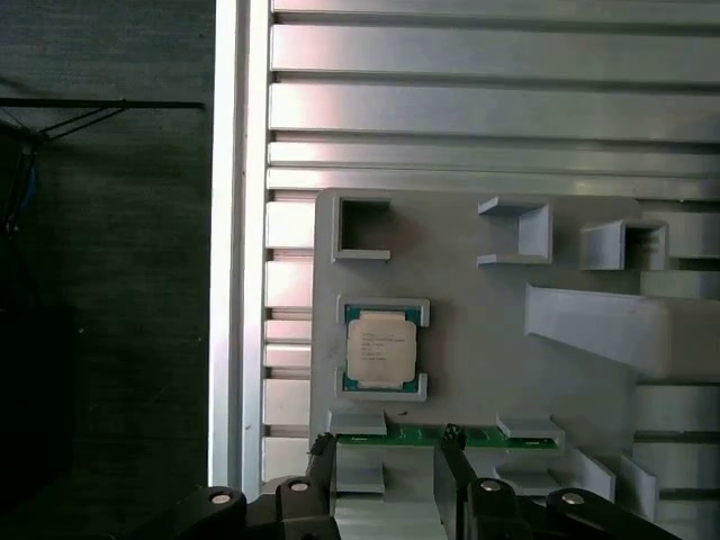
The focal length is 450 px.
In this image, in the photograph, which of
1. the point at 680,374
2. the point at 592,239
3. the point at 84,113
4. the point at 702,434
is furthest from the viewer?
the point at 84,113

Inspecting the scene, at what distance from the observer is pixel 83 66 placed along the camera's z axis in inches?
44.80

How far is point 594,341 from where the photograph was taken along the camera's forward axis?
0.214 m

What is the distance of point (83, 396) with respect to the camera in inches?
44.54

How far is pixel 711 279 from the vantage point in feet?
0.988

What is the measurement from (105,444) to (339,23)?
1210 millimetres

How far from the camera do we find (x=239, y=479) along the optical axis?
0.305 metres

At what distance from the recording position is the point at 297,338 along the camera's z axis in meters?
0.301

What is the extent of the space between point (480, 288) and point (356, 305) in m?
0.084

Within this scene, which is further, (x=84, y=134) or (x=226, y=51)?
(x=84, y=134)

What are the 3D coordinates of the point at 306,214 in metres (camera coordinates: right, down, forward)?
(-0.035, -0.041, 0.299)

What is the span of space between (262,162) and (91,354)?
3.525ft

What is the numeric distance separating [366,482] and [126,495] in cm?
113.6

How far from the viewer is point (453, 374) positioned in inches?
11.62

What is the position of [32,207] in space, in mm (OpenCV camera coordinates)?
(-843, -177, 1138)

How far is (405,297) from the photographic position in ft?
0.964

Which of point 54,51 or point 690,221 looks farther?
point 54,51
